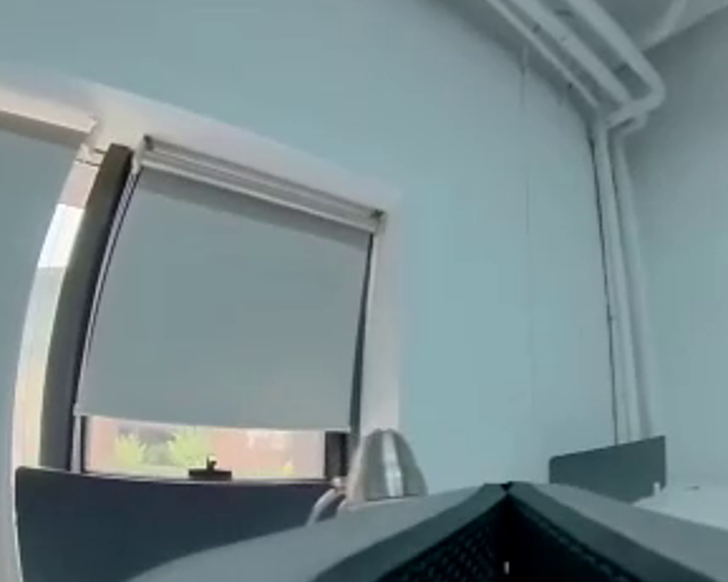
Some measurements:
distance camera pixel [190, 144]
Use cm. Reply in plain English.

From the lens, pixel [190, 144] is about 105.6 centimeters away.

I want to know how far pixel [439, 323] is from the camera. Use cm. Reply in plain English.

The estimated depth of pixel [439, 323] from the camera is 109.1 centimeters.

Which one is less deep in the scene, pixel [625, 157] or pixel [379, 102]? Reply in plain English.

In this photo, of pixel [625, 157] and pixel [379, 102], the one closer to the camera is pixel [379, 102].

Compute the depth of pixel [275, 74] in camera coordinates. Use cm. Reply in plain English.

Measured from the camera, pixel [275, 74] is 105.5 centimeters away.

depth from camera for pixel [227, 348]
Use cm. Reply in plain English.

The z-distance from the camera to pixel [227, 348] is 105.0 centimeters.

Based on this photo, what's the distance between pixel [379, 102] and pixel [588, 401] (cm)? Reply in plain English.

Pixel [379, 102] and pixel [588, 401] sit about 138.9 centimeters from each other.

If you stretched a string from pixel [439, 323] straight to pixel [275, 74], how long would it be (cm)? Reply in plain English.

Measured point to point, pixel [439, 323] and pixel [275, 74] are 85.2 centimeters apart.

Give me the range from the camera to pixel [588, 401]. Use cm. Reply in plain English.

Pixel [588, 401] is at a depth of 132.0 centimeters.

